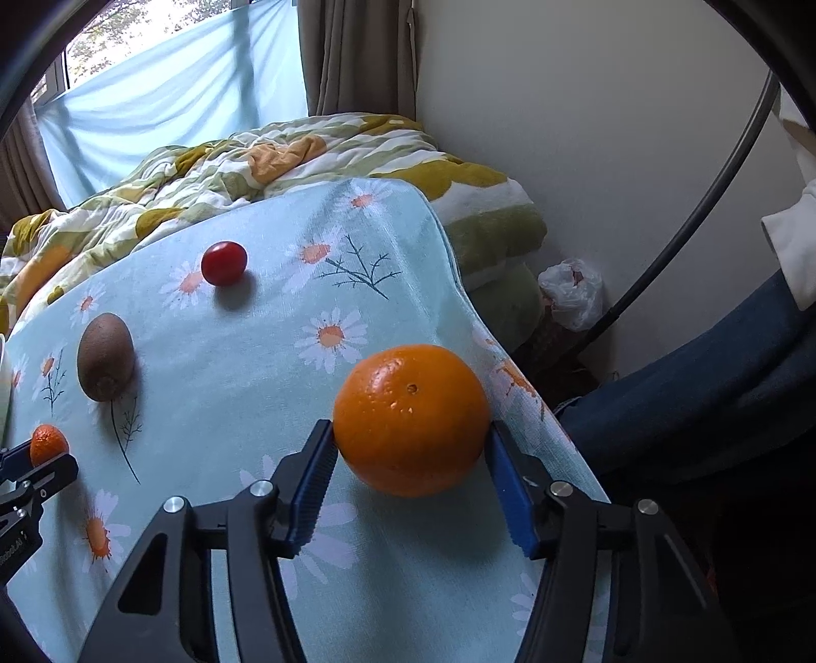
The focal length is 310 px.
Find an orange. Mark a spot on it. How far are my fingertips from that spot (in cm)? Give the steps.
Where the fingertips would meet: pixel (411, 435), depth ≈ 12.9 cm
Orange: pixel (412, 413), depth ≈ 9.6 cm
Forward = object depth - fingertip depth = 9.6 - 12.9 = -3.3 cm
Right of the fingertips ≈ 0.0 cm
Down from the fingertips ≈ -1.7 cm
Straight-line distance = √(forward² + right² + down²) = √((-3.3)² + 0.0² + (-1.7)²) = 3.7 cm
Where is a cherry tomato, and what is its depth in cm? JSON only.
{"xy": [225, 258], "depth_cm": 17.2}
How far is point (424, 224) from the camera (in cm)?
18.9
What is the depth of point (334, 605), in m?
0.096
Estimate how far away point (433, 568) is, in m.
0.107
